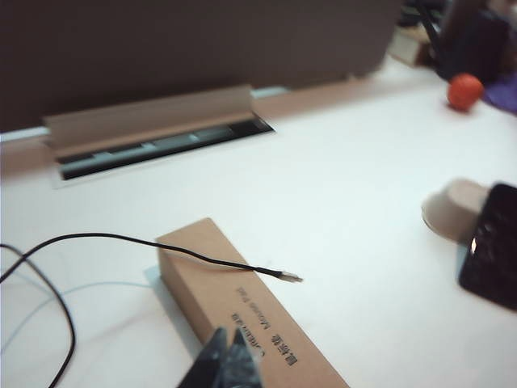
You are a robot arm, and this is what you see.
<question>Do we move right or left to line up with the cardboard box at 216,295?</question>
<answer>Hmm, left.</answer>
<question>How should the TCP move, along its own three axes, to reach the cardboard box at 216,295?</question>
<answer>It's 1.5 inches left, 6.7 inches down and 7.5 inches forward in the gripper's frame.</answer>
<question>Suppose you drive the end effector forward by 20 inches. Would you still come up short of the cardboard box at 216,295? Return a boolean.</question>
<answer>false</answer>
